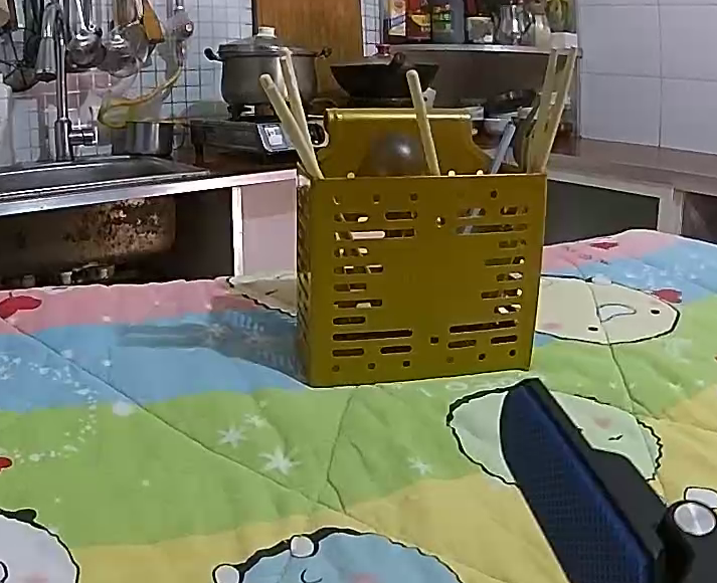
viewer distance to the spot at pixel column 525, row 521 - 261 millimeters
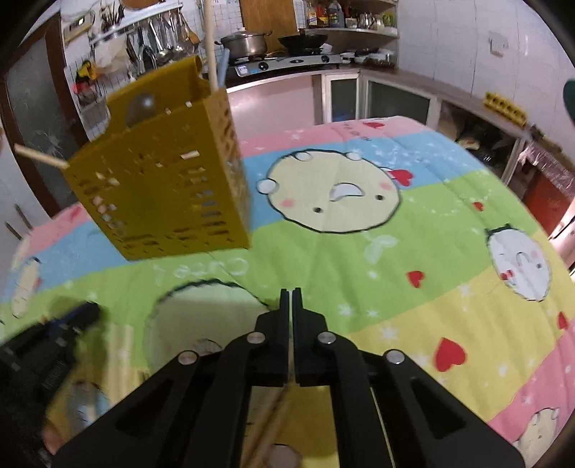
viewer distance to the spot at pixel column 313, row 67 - 1026 millimeters
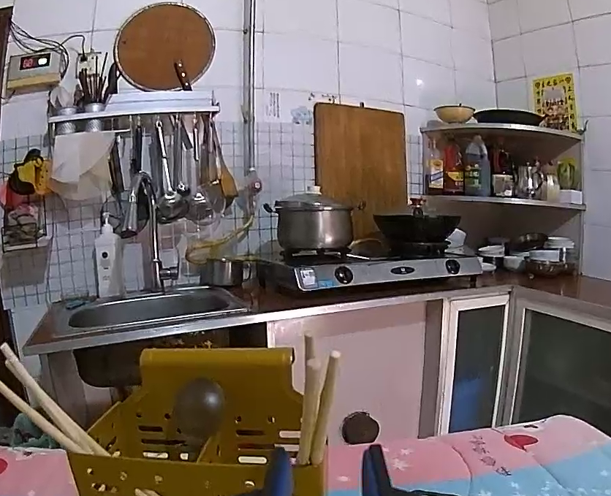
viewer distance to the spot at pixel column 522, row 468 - 360 millimeters
